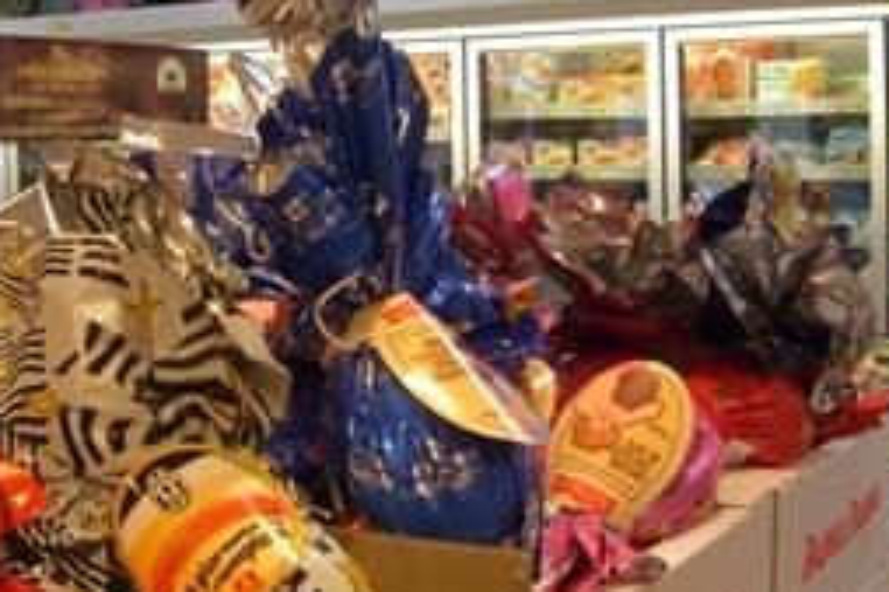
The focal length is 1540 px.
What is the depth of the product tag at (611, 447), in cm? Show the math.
Opposite edges: (664, 363), (603, 520)
Real span ≈ 15.9 cm
Span in pixels = √((664 − 603)² + (520 − 363)²) = 168 px
Depth = focal length × real span ÷ span in pixels = 1540 × 15.9 ÷ 168 = 145.8 cm
